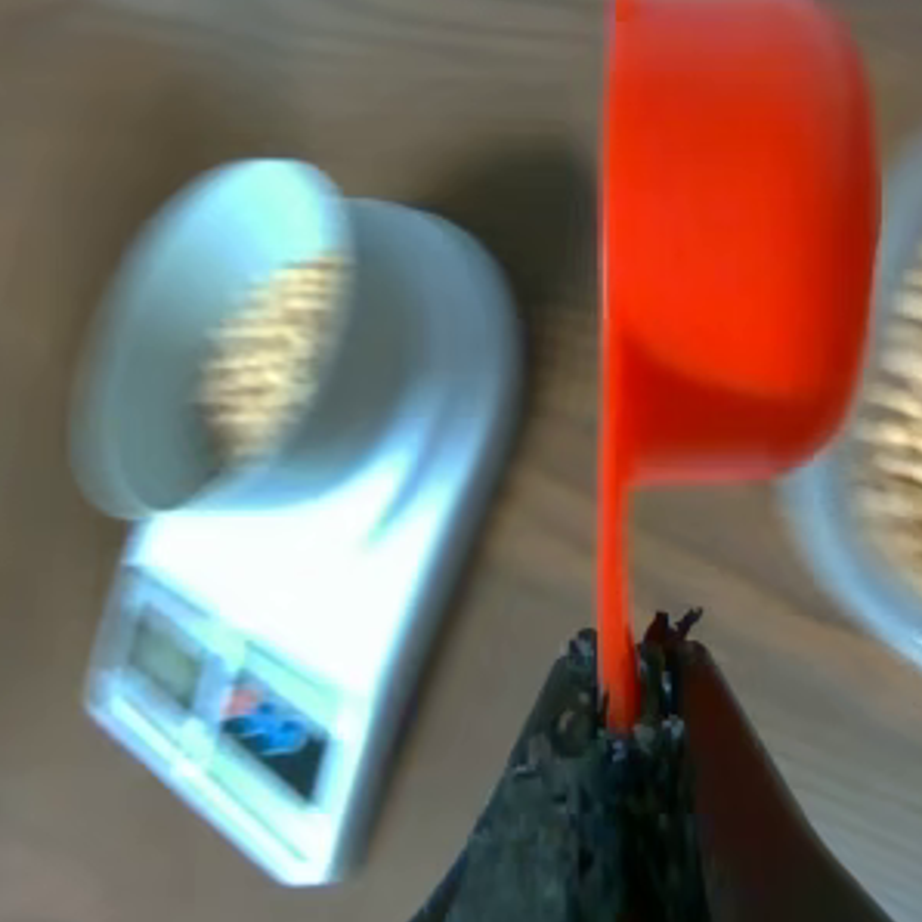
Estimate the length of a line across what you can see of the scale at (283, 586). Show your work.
True size ≈ 22.5 cm
Opposite edges: (202, 813), (420, 211)
Apparent size = √((420 − 202)² + (813 − 211)²) = 640 px
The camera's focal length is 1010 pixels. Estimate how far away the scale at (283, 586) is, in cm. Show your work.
Depth = focal length × true size ÷ apparent size = 1010 × 22.5 ÷ 640 = 35.5 cm
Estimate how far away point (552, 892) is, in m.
0.061
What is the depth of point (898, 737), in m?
0.243
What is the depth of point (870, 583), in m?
0.188
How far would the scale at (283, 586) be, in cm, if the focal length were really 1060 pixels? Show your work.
Depth = focal length × true size ÷ apparent size = 1060 × 22.5 ÷ 640 = 37.3 cm
